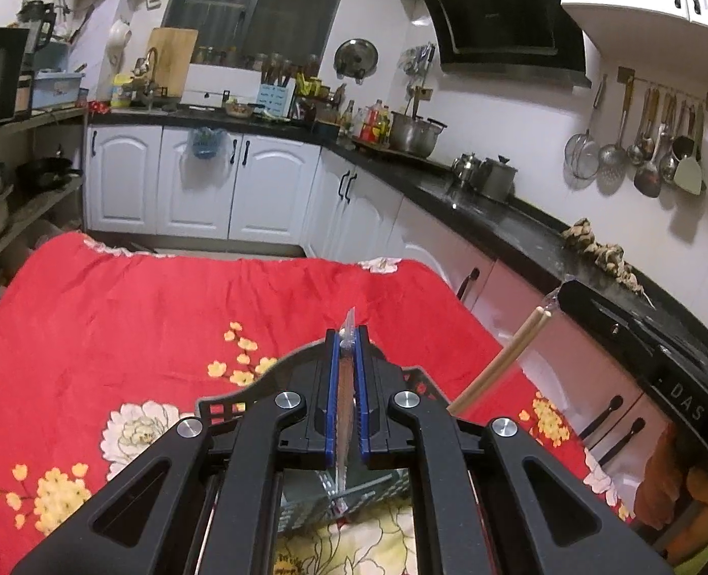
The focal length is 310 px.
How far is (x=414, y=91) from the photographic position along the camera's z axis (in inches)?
65.43

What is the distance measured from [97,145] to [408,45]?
2.04 m

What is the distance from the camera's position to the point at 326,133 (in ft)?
5.49

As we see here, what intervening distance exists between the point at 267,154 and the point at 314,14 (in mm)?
1219

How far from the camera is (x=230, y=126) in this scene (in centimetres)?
126.6

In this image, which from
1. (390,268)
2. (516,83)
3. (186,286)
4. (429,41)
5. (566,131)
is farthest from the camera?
(429,41)

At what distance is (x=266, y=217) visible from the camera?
161.7 centimetres

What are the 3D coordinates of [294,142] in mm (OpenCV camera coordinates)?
(-294, -726, 1431)

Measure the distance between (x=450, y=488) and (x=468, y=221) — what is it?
0.64m

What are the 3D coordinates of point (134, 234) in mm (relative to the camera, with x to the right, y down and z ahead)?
(-1179, -269, 1369)

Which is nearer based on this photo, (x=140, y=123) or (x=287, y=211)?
(x=140, y=123)

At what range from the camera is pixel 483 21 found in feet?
2.93

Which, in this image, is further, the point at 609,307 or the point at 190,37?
the point at 190,37

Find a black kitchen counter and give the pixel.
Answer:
(519,227)

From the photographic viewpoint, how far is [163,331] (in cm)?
33.4

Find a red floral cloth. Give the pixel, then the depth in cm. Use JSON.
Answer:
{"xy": [139, 308], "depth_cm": 34.8}

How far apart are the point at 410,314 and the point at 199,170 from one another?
1322 mm

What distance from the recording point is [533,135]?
988mm

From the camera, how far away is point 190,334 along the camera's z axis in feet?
1.13

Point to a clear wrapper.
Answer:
(500,358)

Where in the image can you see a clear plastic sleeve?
(346,400)
